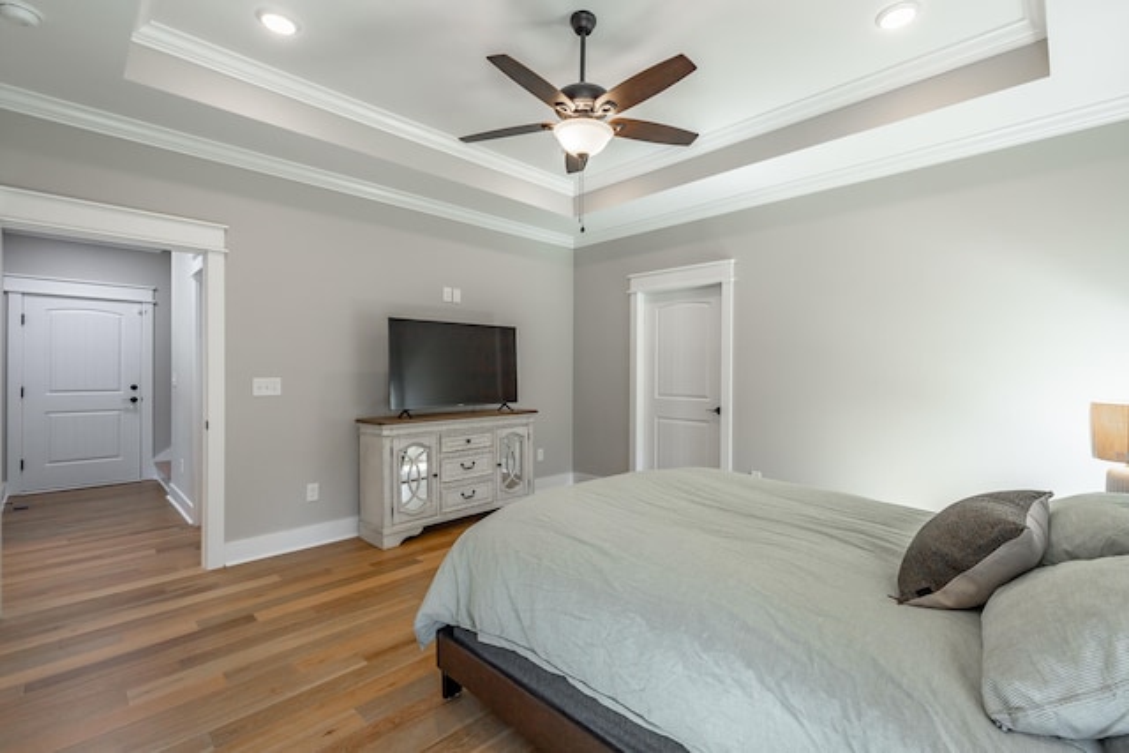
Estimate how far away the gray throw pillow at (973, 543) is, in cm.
124.7
